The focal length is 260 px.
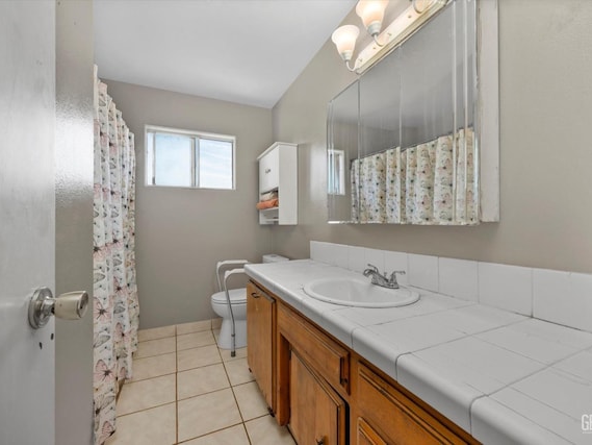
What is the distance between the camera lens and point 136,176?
2488 mm

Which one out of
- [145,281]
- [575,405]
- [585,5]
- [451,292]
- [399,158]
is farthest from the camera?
[145,281]

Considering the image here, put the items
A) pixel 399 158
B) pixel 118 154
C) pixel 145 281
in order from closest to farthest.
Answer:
pixel 399 158, pixel 118 154, pixel 145 281

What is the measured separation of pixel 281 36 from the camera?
1898 mm

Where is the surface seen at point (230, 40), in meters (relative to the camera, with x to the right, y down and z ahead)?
(-0.49, -1.35, 1.91)

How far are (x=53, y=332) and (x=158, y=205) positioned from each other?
7.36ft

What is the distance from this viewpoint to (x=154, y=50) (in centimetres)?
200

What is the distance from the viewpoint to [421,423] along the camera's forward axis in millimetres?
553

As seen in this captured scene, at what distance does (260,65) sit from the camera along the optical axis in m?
2.23

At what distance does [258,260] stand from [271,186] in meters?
0.93

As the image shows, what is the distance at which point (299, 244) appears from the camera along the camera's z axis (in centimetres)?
238

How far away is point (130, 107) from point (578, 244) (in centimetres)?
316

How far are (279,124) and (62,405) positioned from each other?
2.70 m

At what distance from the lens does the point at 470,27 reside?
38.4 inches

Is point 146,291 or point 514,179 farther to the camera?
point 146,291

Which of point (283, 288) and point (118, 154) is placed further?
point (118, 154)

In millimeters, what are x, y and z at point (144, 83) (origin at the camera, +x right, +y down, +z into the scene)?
(-1468, -1331, 2463)

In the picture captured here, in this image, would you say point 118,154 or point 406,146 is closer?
point 406,146

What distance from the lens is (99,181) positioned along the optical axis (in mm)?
1427

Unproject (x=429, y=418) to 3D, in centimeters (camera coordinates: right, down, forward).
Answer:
(27, 40, 54)

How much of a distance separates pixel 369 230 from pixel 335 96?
966mm

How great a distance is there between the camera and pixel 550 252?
2.62 feet

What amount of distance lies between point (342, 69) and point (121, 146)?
5.55ft
